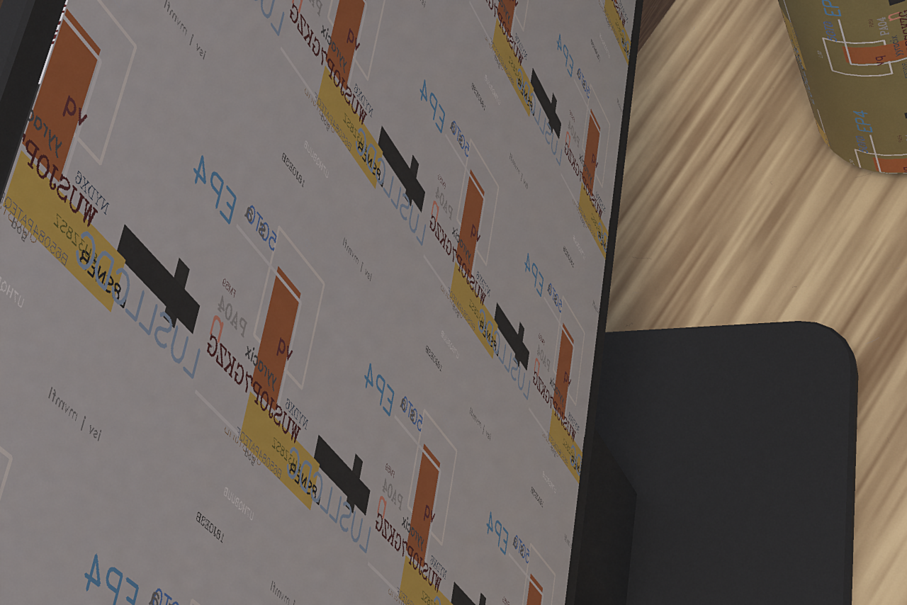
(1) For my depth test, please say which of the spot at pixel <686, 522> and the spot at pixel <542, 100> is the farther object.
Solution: The spot at pixel <686, 522> sits farther back.
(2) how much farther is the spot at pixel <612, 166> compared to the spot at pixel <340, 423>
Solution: Around 245 millimetres deeper.
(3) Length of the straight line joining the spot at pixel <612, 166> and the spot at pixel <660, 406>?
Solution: Roughly 118 millimetres in a straight line.
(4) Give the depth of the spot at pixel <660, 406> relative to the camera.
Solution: It's about 743 millimetres away.
